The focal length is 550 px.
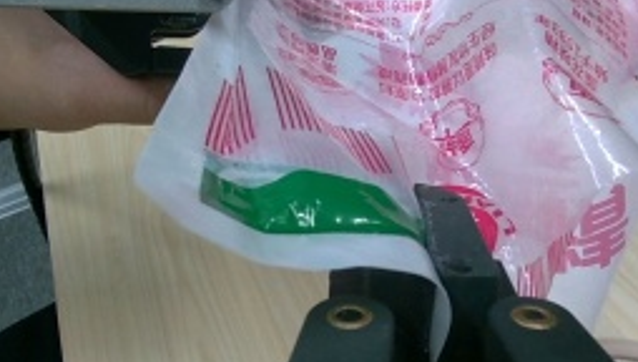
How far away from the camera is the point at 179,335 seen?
0.945 feet

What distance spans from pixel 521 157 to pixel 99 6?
0.305 feet

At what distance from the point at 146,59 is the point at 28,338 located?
1.205 ft

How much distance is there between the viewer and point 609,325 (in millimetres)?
246

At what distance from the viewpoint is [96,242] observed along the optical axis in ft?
1.130

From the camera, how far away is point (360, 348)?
0.218 feet

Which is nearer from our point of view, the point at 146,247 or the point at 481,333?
the point at 481,333

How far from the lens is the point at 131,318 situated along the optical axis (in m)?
0.301

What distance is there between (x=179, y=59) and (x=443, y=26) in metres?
0.079

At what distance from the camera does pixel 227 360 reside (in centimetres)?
27.3

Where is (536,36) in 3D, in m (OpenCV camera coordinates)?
(0.057, -0.038, 0.139)

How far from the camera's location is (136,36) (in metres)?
0.160

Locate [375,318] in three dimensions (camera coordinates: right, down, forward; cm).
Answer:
(0.8, 1.8, 7.2)

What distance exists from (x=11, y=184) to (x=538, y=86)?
151.1 cm

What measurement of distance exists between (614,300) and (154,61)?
23.1 centimetres

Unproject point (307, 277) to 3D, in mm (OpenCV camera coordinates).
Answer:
(-6, 53, 300)

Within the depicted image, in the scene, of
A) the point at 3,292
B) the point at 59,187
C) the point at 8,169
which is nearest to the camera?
the point at 59,187

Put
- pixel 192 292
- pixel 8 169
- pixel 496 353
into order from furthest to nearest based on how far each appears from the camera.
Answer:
pixel 8 169 → pixel 192 292 → pixel 496 353

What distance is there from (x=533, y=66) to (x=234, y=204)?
0.092 meters

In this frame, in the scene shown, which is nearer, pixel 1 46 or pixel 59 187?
pixel 1 46

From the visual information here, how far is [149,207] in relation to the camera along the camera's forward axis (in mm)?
357

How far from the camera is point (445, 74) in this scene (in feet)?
0.476

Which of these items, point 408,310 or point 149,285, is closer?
point 408,310
